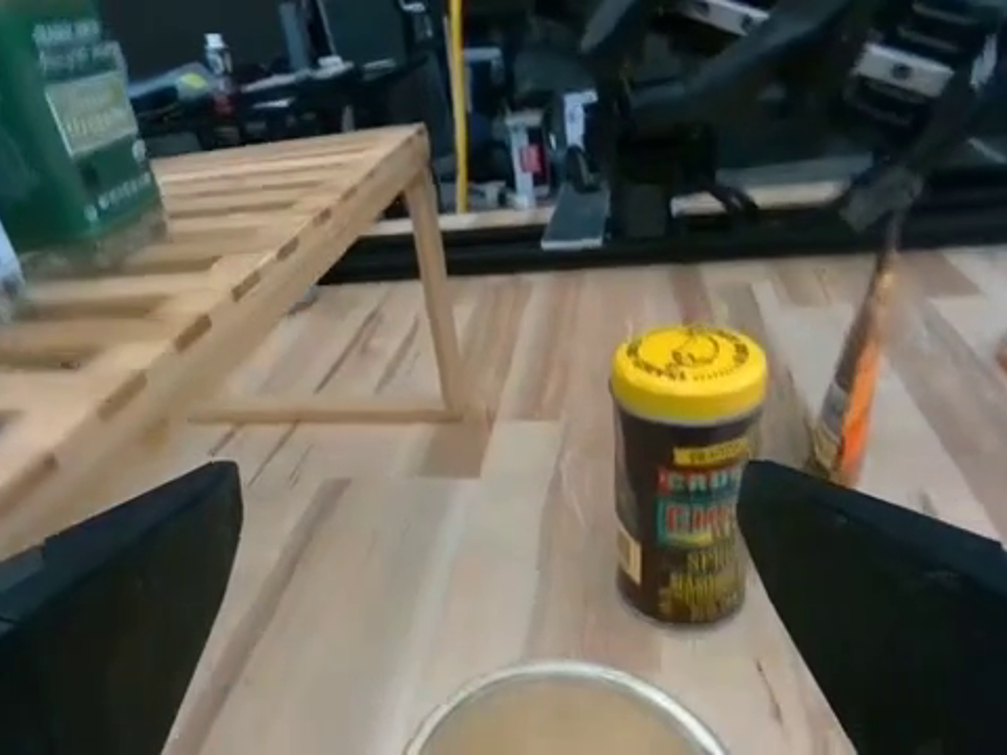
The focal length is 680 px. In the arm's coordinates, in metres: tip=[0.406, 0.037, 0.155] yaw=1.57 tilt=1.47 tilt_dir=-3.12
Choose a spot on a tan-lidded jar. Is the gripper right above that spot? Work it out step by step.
Tan-lidded jar: at (561, 716)
Going straight down, the gripper lands at: (509, 694)
Error right in the image: about 0.010 m
Error up in the image: about -0.001 m
Image right, in the arm's axes = (cos(yaw), sin(yaw)) = (cos(1.57), sin(1.57)) = (0.001, 1.000)
Image up, in the arm's axes = (-sin(yaw), cos(yaw)) = (-1.000, 0.001)
Move = error right * image right + error up * image up = 0.010 * (0.001, 1.000) + (-0.001) * (-1.000, 0.001) = (0.001, 0.010) m
Goal = tip + move = (0.406, 0.037) + (0.001, 0.010) = (0.407, 0.047) m
Length of the move = sqrt(0.001^2 + 0.010^2) = 0.010 m
Lined up (within 0.02 m)? 0.010 < 0.02, so yes
